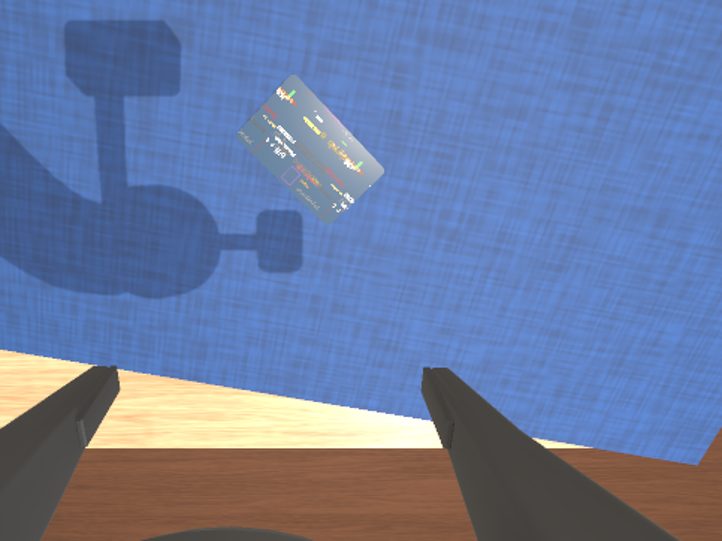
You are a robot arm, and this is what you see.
Input: In the wrist camera image, what side-to-side and up-down translation aligns the tool tip with the card?
Output: 0.02 m right; 0.05 m up.
Input: Suppose you drive the end effector forward by 0.31 m. Would you still come up short of the card? Yes or no?
Output: No.
Input: What left-right shift would put the TCP in line with pixel (166, 389)?
Output: 0.10 m left.
